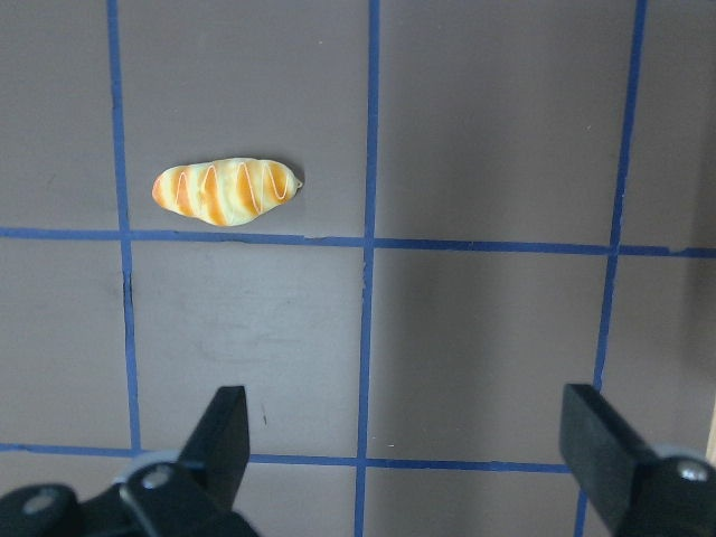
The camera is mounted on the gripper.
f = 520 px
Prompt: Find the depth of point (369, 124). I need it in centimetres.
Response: Somewhere near 49.0 cm.

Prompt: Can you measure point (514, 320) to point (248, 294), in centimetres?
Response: That's roughly 26.7 cm.

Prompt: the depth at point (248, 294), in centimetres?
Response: Close to 52.4 cm.

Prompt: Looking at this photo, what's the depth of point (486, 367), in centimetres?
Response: Close to 53.7 cm.

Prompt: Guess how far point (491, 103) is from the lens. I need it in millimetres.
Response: It's roughly 485 mm from the lens.

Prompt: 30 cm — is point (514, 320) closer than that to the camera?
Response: no

